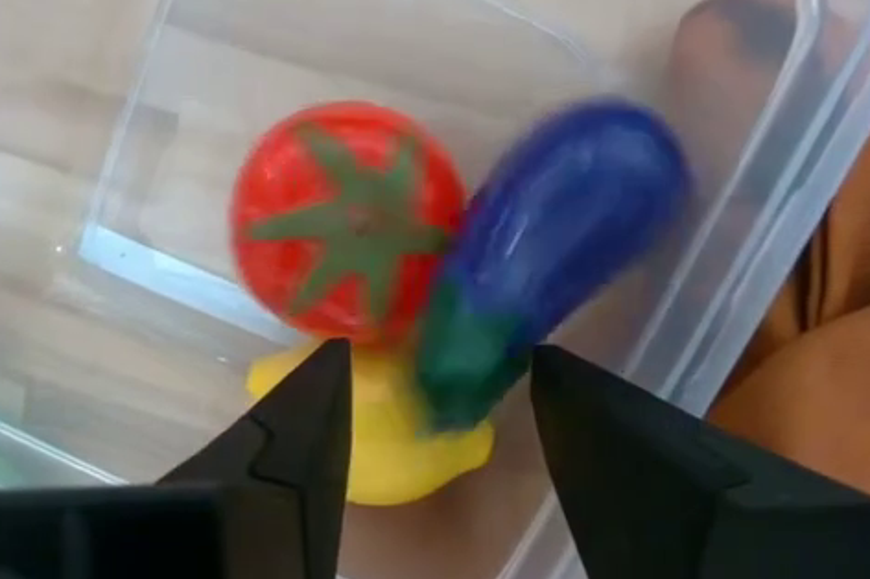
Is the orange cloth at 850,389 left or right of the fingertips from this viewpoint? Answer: right
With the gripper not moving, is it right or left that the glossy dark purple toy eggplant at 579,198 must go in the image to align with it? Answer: left
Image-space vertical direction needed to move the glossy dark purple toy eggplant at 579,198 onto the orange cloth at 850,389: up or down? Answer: down
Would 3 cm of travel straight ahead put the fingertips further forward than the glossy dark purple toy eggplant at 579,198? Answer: yes
